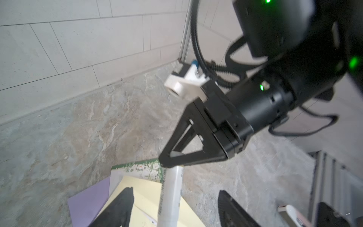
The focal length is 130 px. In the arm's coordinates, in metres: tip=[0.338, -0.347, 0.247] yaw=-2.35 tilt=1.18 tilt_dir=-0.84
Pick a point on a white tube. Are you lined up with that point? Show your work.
White tube: at (170, 199)
Going straight down, the gripper lands at: (165, 209)
Gap right in the image ~ 0.006 m
Gap up in the image ~ 0.008 m
Image right, in the arm's axes = (cos(yaw), sin(yaw)) = (cos(-2.35), sin(-2.35)) = (-0.703, -0.711)
Image up, in the arm's axes = (-sin(yaw), cos(yaw)) = (0.711, -0.703)
Move = gap right * image right + gap up * image up = 0.006 * (-0.703, -0.711) + 0.008 * (0.711, -0.703) = (0.001, -0.010) m
Goal = tip + move = (0.338, -0.347) + (0.001, -0.010) = (0.339, -0.357) m
Distance to move = sqrt(0.001**2 + (-0.010)**2) = 0.010 m
Lined up (within 0.02 m)? 0.010 < 0.02, so yes
